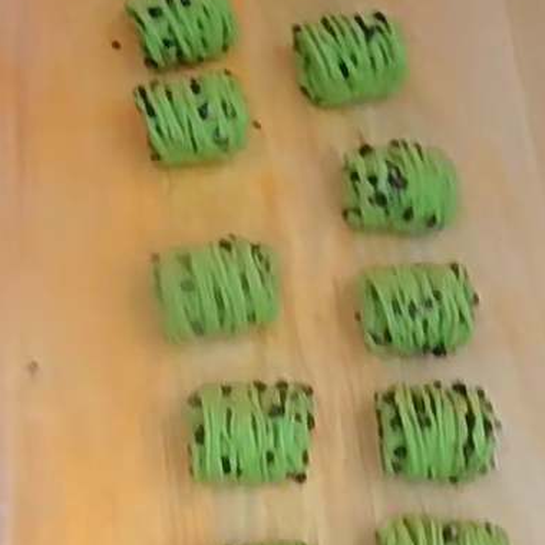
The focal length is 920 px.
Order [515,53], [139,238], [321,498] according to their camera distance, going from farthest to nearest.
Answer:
1. [515,53]
2. [139,238]
3. [321,498]

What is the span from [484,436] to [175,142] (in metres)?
0.263

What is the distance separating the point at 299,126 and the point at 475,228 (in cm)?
13.9

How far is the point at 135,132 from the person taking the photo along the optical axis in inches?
25.28

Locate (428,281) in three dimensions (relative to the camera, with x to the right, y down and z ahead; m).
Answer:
(0.093, 0.006, 0.562)

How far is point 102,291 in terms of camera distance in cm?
57.6

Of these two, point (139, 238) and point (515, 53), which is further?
point (515, 53)

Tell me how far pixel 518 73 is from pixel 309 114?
0.532ft

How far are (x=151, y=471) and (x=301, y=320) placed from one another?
13.6 cm

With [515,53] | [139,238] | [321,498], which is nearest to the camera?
[321,498]

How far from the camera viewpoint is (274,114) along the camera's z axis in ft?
2.157

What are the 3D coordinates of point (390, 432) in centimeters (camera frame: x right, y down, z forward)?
(6.9, 9.3, 53.8)

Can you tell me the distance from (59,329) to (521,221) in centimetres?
31.5

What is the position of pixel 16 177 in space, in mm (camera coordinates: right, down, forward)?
(-180, -67, 643)

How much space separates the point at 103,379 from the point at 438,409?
0.200m

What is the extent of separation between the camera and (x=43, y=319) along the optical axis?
57.7cm

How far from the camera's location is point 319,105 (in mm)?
652

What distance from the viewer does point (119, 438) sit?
54.8 cm

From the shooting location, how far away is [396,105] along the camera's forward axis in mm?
656

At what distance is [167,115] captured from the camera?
591 mm

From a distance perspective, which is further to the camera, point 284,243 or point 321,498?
point 284,243

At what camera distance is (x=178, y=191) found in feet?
2.021
